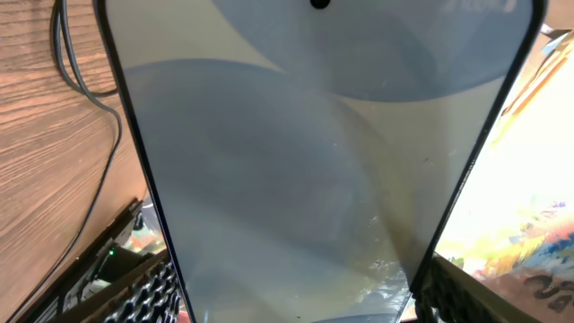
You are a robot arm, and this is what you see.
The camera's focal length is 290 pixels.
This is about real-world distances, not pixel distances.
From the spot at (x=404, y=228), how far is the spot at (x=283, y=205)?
Taking depth into account, the spot at (x=404, y=228) and the spot at (x=283, y=205) are 0.033 meters apart.
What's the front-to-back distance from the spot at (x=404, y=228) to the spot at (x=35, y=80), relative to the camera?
The offset in depth of the spot at (x=35, y=80) relative to the spot at (x=404, y=228) is 0.161 meters.
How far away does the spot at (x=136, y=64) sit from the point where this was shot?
The z-distance from the camera to the spot at (x=136, y=64) is 0.059 meters.
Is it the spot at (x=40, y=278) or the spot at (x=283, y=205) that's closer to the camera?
Depth-wise, of the spot at (x=40, y=278) and the spot at (x=283, y=205), the nearer is the spot at (x=283, y=205).
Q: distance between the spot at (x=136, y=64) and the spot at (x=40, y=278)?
The 3D distance between the spot at (x=136, y=64) and the spot at (x=40, y=278) comes to 0.498 meters.
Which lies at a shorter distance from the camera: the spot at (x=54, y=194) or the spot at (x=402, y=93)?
Measured from the camera, the closer of the spot at (x=54, y=194) and the spot at (x=402, y=93) is the spot at (x=402, y=93).
